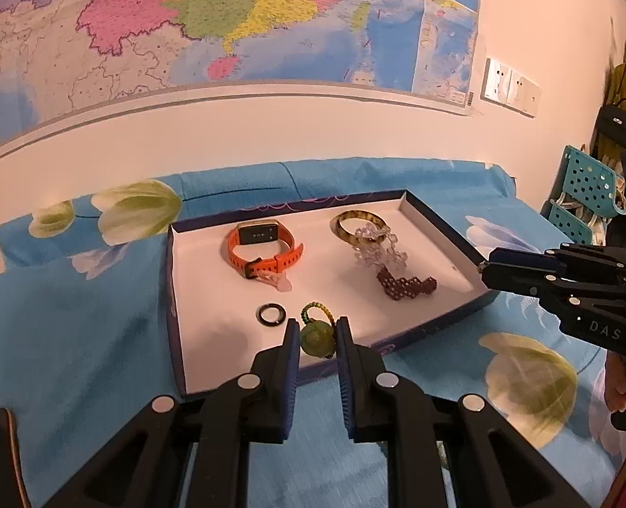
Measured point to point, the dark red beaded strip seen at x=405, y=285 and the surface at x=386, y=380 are 19.7 cm apart.
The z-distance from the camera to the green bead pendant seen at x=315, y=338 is 11.6 cm.
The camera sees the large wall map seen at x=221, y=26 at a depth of 23.1 cm.
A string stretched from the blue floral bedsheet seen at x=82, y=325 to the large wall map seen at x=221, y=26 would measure 33.9 cm.
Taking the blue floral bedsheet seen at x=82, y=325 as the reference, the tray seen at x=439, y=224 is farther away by 13.3 cm.
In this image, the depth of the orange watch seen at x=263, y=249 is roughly 28.4 cm.
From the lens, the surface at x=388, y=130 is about 39.8 cm away.
